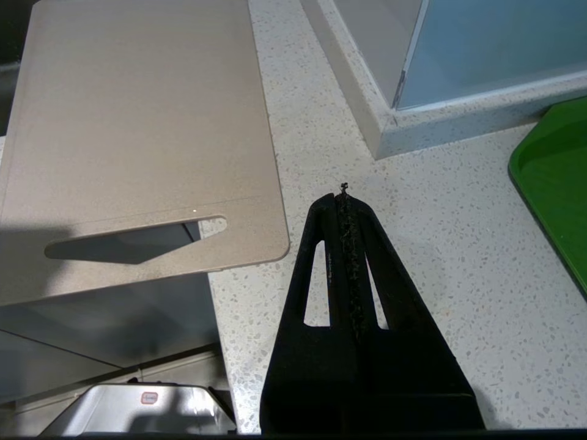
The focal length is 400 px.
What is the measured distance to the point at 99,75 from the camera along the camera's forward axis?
15.96 inches

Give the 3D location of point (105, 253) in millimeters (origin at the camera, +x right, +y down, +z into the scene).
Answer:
(-158, 29, 335)

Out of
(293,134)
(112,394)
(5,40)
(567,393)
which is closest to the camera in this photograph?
(567,393)

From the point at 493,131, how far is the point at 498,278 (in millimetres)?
152

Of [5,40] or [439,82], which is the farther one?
[5,40]

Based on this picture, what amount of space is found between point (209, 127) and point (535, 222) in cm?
30.7

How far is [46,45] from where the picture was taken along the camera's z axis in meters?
0.42

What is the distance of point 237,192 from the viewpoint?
347 millimetres

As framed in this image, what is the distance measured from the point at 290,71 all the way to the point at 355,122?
3.67 inches

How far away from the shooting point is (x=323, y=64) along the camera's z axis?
421 millimetres

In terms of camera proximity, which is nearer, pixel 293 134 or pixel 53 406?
pixel 293 134

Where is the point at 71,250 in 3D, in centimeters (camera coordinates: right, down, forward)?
(-18.5, 2.5, 33.1)

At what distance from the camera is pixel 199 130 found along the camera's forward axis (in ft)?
1.24

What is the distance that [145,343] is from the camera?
814 mm

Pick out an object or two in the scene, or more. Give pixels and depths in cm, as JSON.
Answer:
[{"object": "board", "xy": [142, 121], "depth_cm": 37.9}]

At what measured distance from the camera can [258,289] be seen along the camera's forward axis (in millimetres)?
308

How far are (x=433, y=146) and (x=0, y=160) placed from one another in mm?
399

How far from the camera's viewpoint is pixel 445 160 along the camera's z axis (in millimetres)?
365
